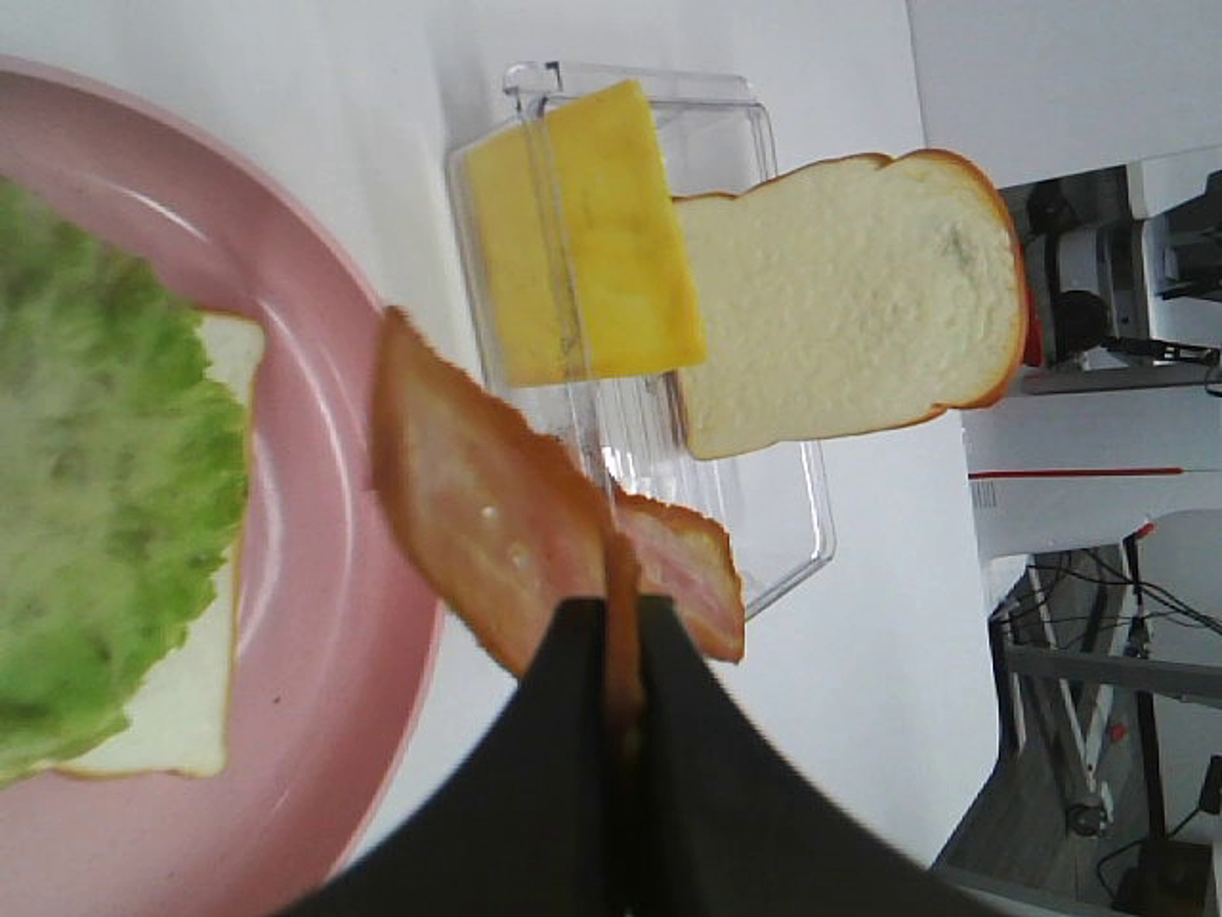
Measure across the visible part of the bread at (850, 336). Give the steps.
Actual size ≈ 10.0 cm
Opposite edges: (821, 164), (866, 431)
Size in the image = √((866 - 821)² + (431 - 164)²) = 271 px
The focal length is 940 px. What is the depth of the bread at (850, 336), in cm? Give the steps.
Depth = focal length × actual size / size in the image = 940 × 10.0 / 271 = 34.7 cm
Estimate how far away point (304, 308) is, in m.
0.246
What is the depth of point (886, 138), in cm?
57.3
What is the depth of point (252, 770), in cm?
24.3
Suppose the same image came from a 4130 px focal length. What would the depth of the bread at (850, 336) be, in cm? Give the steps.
Depth = focal length × actual size / size in the image = 4130 × 10.0 / 271 = 152.4 cm
